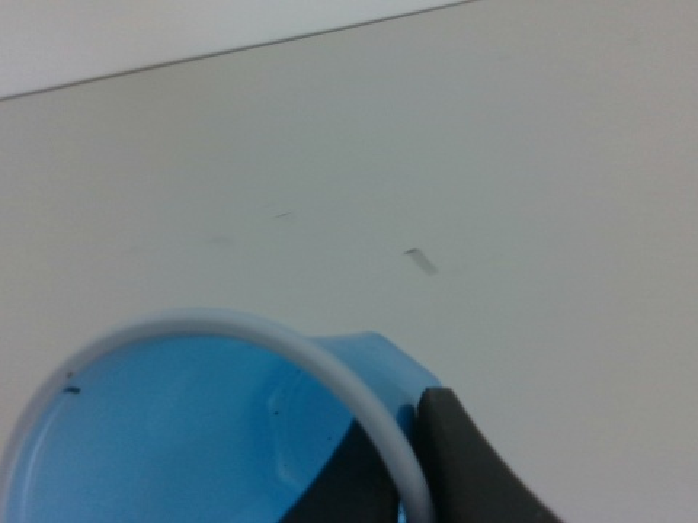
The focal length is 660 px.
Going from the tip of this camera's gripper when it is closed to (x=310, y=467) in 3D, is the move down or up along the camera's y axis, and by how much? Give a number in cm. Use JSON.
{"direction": "down", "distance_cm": 2.0}

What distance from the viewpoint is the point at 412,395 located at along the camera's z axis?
0.283m

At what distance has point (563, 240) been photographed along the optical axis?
290 millimetres

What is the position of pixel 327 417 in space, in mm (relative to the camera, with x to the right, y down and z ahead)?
(-6, 41, 174)

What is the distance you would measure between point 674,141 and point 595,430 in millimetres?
132

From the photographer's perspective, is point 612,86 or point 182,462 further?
point 612,86

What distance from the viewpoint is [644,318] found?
0.278 meters

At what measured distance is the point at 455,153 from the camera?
0.304 m

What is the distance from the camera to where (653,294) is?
11.02 inches

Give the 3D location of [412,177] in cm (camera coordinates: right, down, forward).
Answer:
(2.9, -3.9, 30.4)

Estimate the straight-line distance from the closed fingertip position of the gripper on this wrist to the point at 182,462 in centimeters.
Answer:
5.6

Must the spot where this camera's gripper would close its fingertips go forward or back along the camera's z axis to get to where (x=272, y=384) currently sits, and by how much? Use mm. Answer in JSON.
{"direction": "forward", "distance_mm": 56}

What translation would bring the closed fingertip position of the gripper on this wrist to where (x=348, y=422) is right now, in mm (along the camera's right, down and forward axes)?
(-10, 10, 54)

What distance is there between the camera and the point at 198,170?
31.9 cm

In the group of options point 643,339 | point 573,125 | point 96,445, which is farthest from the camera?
point 573,125

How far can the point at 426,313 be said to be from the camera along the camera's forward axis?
292 mm

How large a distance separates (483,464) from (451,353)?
0.201m

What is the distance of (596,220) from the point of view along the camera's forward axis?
0.289 m

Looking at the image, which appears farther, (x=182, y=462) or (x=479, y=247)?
(x=479, y=247)

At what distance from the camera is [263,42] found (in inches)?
12.85

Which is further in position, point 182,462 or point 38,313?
point 38,313

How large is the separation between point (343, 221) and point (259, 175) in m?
0.047

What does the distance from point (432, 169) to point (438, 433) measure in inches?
8.65

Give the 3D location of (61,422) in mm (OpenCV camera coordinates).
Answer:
(-60, 34, 140)

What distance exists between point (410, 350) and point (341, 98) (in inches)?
4.92

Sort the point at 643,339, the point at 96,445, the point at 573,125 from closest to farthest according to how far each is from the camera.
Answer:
the point at 96,445 < the point at 643,339 < the point at 573,125

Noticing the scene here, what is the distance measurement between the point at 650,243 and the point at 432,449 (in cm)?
22.8
